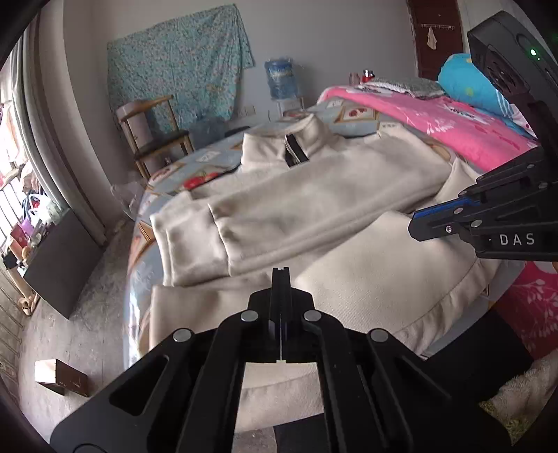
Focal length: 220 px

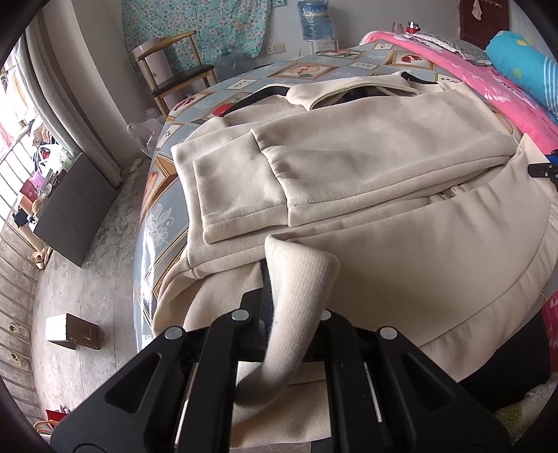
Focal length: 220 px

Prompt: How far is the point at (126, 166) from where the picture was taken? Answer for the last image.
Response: Approx. 1.283 m.

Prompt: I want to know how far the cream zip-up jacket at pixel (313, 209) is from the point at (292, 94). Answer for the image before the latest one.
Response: Approx. 1.843 m.

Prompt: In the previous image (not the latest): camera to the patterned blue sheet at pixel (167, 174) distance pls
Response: Approx. 0.494 m.

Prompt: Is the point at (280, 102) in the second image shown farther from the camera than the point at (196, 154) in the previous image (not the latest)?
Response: No.

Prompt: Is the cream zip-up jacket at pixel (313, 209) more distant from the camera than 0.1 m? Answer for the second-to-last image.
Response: Yes.

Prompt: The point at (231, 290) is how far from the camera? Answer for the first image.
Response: Approx. 0.184 m.

